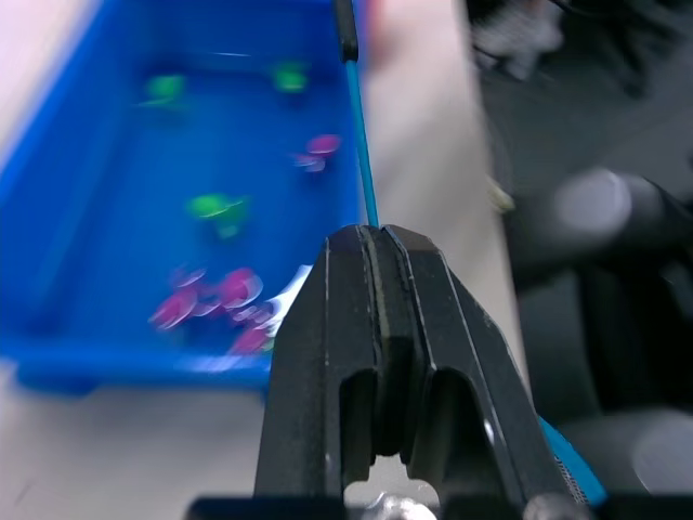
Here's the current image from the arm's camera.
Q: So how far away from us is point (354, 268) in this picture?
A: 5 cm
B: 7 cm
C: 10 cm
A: B
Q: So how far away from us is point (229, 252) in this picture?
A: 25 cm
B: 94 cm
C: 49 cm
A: A
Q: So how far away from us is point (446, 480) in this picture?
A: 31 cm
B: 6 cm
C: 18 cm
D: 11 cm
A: B
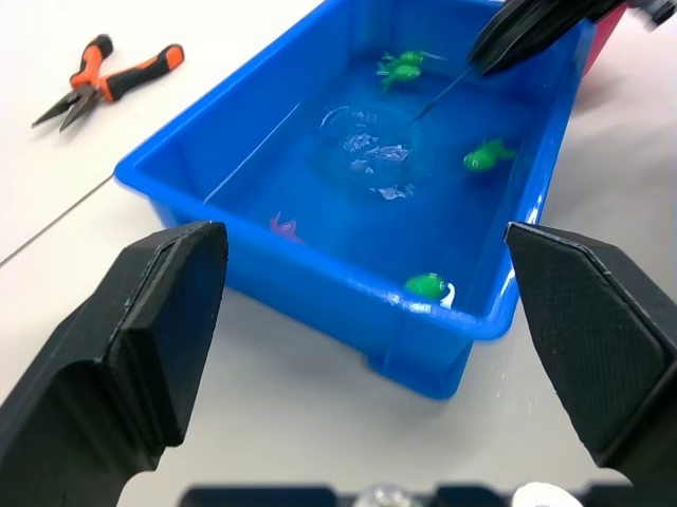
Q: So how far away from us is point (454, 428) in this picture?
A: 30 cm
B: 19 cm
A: B
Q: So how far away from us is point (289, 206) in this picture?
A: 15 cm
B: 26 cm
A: B
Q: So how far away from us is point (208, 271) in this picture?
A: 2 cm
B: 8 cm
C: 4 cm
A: B
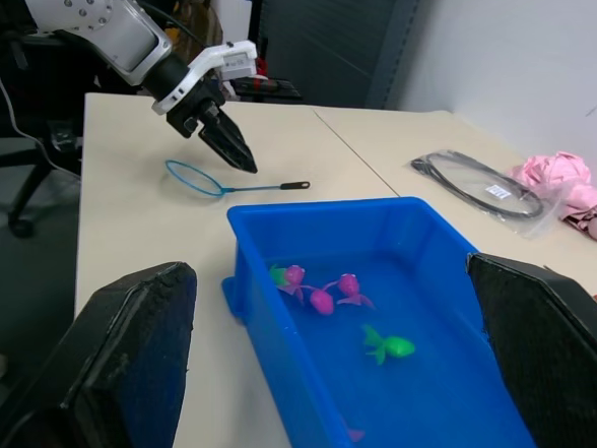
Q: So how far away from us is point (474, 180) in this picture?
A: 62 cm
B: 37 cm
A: A
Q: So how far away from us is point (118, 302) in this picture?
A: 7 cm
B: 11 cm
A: A
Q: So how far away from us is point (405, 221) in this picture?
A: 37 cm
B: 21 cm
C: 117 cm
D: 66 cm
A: A
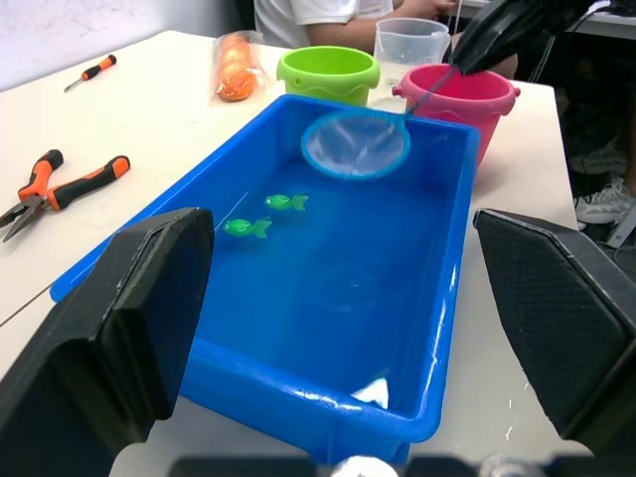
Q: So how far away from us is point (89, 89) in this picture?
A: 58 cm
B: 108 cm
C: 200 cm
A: A
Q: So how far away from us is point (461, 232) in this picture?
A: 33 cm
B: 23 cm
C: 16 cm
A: B
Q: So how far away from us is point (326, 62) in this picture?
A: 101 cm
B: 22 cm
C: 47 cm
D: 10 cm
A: C
